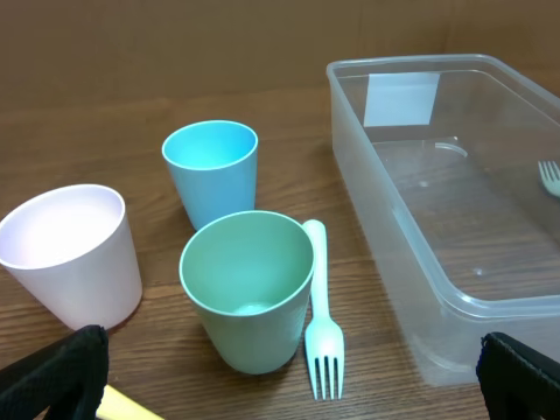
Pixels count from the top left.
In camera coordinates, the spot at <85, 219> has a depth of 275 millimeters.
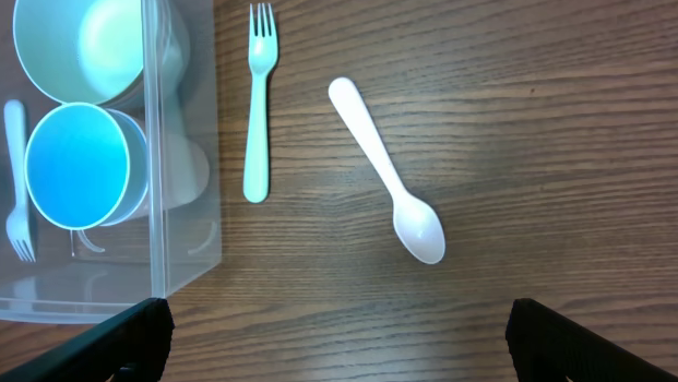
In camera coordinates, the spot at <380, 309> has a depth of 286 millimeters.
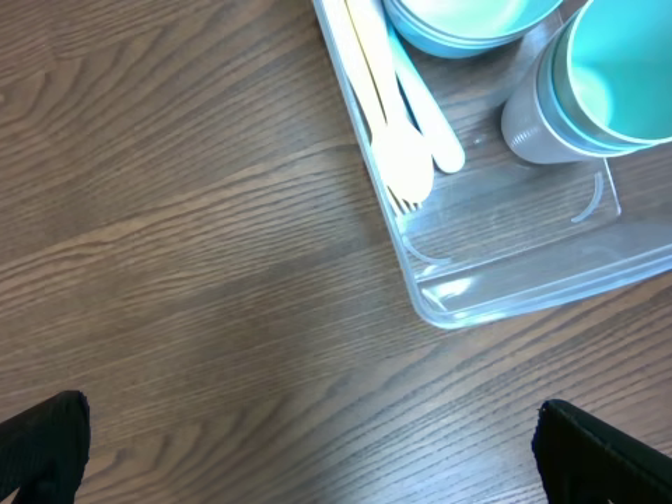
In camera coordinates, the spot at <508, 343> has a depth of 332 millimeters.
